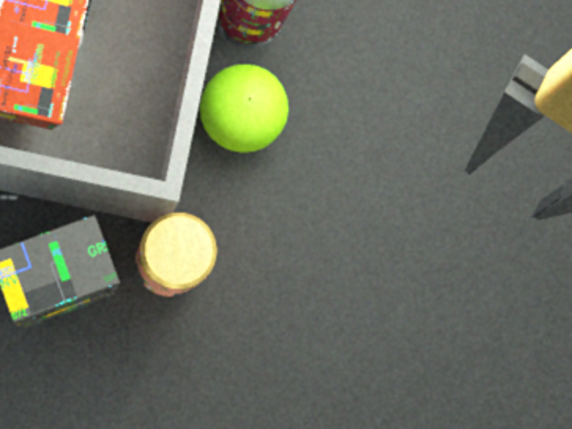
Q: What depth does the camera see the point at (423, 153) at?
a. 117.5 centimeters
b. 69.4 centimeters
A: a
Q: The point at (107, 22) — depth?
a. 63.8 centimeters
b. 113.6 centimeters
A: b
Q: The point at (413, 128) is how far from the camera?
a. 117.7 centimeters
b. 28.0 centimeters
c. 57.4 centimeters
A: a
Q: Work out how far the point at (89, 415) is from the camera's viewpoint.
a. 61.5 centimeters
b. 108.9 centimeters
c. 192.7 centimeters
d. 34.8 centimeters
A: b
